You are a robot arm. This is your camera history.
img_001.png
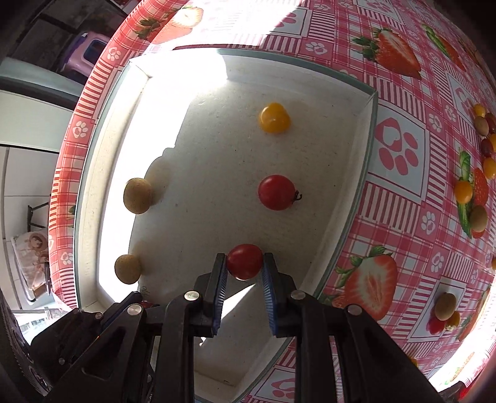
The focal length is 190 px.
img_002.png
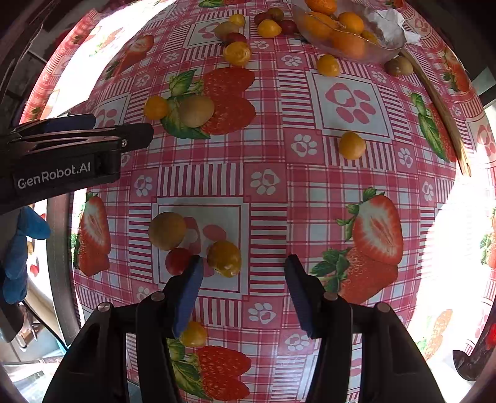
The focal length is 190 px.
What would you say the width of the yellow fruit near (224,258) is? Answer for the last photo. Close to 0.022 m.
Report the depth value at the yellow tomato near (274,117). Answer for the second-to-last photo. Maybe 0.107 m.
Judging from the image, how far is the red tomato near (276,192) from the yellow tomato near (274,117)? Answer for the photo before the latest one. About 0.047 m.
